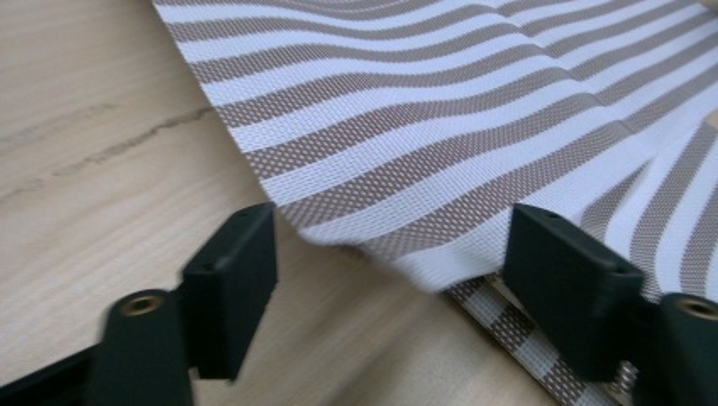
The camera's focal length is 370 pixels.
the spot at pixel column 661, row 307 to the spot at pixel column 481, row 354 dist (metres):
0.079
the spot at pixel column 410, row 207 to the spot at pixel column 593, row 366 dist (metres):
0.068
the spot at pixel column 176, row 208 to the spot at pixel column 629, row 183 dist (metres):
0.215
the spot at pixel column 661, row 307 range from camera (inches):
2.5
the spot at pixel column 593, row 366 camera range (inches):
2.8
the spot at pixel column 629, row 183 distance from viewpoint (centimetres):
18.8
